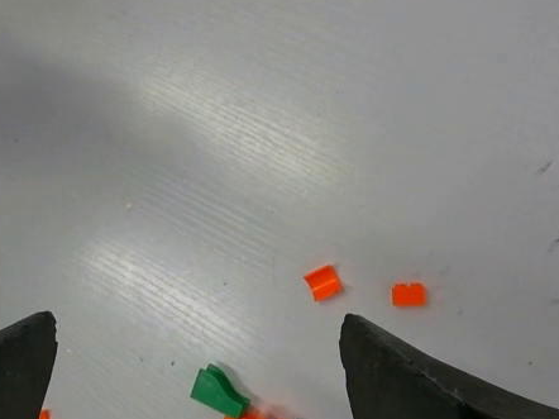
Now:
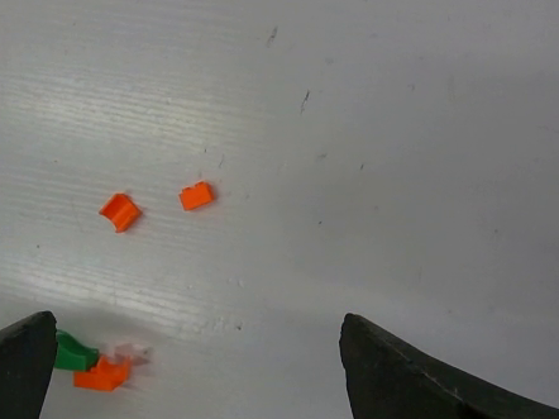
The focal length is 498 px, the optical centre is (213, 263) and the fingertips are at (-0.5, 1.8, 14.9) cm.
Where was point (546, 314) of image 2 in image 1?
out of view
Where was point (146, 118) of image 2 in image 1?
[379, 203]
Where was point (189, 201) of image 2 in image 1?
[398, 297]
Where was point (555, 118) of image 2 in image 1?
out of view
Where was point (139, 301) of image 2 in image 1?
[309, 370]
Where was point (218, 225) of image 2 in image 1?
[419, 329]
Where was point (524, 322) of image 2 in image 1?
out of view
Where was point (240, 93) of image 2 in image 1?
[487, 212]
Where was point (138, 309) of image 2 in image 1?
[305, 377]
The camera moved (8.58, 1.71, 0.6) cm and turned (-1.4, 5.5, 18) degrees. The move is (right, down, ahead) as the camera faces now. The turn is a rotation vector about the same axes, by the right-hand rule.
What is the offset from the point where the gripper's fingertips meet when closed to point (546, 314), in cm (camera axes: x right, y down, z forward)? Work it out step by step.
In image 1: out of view, so can't triangulate
Depth ≈ 23.2 cm
Right of the camera ≈ 15.7 cm
Down from the camera ≈ 2.4 cm
From the fingertips = (right, down, depth) - fingertips = (15.7, 2.4, 23.2) - (-0.5, 1.8, 14.9) = (16.2, 0.6, 8.3) cm
If I closed now, would that point be between the fingertips? no
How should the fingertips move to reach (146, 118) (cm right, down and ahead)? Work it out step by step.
In image 1: (379, 203)
Lens distortion: small
With the camera's turn undone = (379, 203) rotated by (1.4, -5.5, -18) degrees = (301, 152)
Disparity in x = 301 - 146 = 155 px
Pixels from centre = 301 - 213 = 88 px
Depth = (focal length * move right - pixels from centre * move ahead) / disparity = (498 * 8.58 - 88 * 0.6) / 155 = (4272.84 - 52.8) / 155 = 4220.04 / 155 = 27.2 cm
Right of the camera = (x - centre x) * depth / focal length = (146 - 213) * 27.2 / 498 = -3.7 cm
Down from the camera = (y - centre y) * depth / focal length = (118 - 263) * 27.2 / 498 = -7.9 cm
From the fingertips = (right, down, depth) - fingertips = (-3.7, -7.9, 27.2) - (-0.5, 1.8, 14.9) = (-3.2, -9.7, 12.3) cm
If I closed now, would that point be between the fingertips? no
